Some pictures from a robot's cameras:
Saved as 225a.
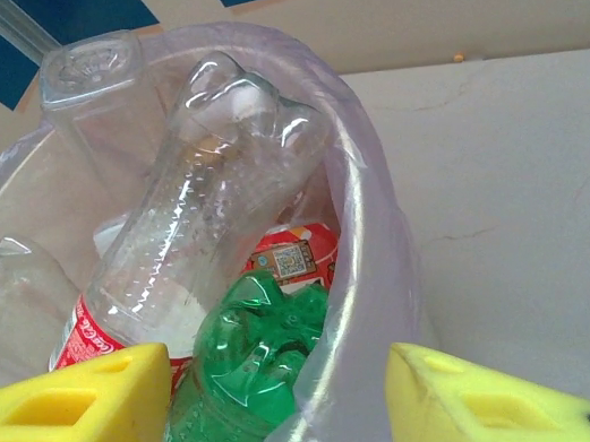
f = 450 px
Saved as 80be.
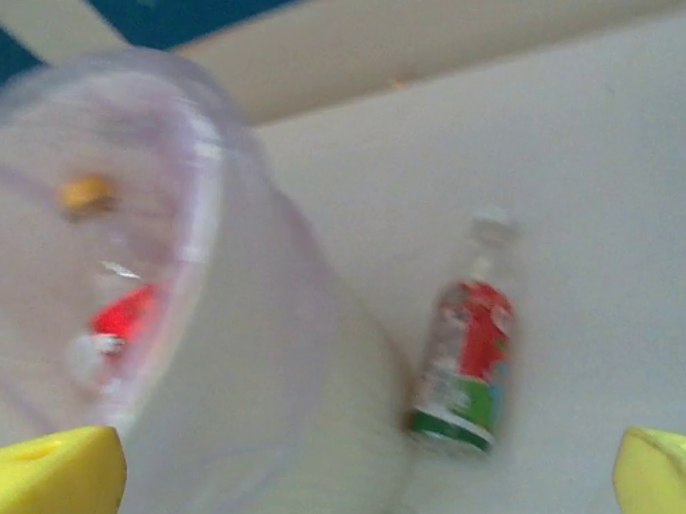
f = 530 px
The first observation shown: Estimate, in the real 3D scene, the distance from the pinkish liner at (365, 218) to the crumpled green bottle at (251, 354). 6.3cm
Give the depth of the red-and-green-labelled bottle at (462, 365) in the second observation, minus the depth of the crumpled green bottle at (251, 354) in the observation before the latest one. 20.9cm
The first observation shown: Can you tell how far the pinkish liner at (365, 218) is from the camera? 15.9cm
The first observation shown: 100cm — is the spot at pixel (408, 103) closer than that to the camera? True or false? true
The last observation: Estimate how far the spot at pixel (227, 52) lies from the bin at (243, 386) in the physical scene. 52.9cm
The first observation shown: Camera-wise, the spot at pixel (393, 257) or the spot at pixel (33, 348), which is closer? the spot at pixel (393, 257)
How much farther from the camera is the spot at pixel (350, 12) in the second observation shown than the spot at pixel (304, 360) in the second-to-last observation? 40.9cm
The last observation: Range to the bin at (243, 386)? 20.8cm
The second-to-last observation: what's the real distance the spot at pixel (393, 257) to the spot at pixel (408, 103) 42.1cm
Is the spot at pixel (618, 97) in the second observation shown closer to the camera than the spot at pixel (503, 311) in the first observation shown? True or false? false
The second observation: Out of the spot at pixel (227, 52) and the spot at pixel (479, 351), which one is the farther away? the spot at pixel (227, 52)
